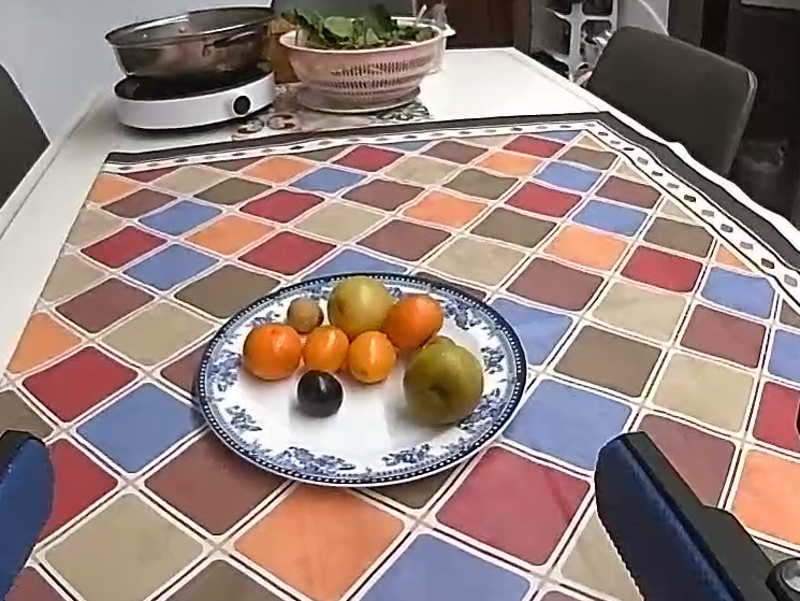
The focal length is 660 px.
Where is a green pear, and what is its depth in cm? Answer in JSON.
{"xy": [442, 377], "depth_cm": 37.8}
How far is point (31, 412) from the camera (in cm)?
42.7
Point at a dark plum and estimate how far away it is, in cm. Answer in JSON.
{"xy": [319, 391], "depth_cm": 40.3}
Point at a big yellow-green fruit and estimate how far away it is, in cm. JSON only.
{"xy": [357, 302], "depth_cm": 45.0}
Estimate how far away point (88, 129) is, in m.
1.019
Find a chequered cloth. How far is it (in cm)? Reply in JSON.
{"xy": [440, 596], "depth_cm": 29.0}
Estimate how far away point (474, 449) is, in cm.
35.9
